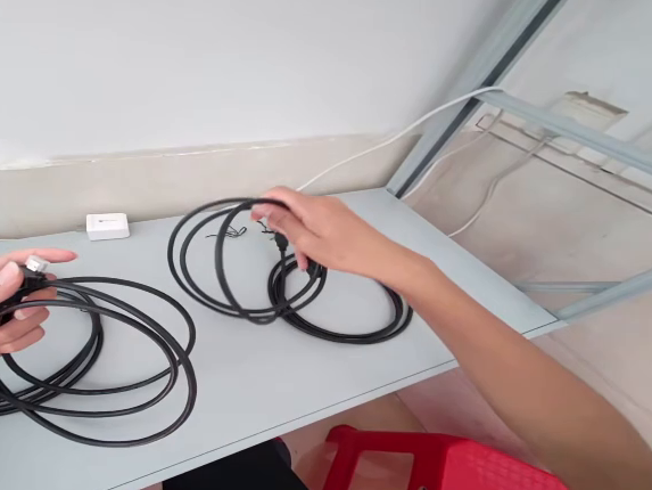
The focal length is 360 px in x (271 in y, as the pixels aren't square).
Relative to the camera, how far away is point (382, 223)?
708 mm

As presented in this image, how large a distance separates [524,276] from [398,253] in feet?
1.86

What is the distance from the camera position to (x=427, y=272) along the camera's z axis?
334 mm

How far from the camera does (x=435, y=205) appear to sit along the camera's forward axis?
2.837 feet

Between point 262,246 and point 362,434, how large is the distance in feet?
2.20

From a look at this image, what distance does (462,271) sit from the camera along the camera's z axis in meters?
0.64

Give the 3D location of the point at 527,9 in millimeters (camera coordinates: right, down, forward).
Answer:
(218, -357, 505)

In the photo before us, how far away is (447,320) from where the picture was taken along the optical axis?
1.081 feet

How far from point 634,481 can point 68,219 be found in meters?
0.63

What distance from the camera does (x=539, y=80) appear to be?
26.88 inches

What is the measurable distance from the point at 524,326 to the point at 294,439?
755 millimetres

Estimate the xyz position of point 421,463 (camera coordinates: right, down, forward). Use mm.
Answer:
(157, 503, 666)

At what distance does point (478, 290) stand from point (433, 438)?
38.0 centimetres

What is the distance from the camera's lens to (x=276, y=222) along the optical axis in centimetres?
33.8

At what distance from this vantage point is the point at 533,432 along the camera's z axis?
32.8 centimetres

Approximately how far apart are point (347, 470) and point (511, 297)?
63.3cm

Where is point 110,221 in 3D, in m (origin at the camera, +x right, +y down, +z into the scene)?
(-0.286, -0.043, 0.432)

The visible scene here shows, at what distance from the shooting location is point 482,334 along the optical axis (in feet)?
1.08
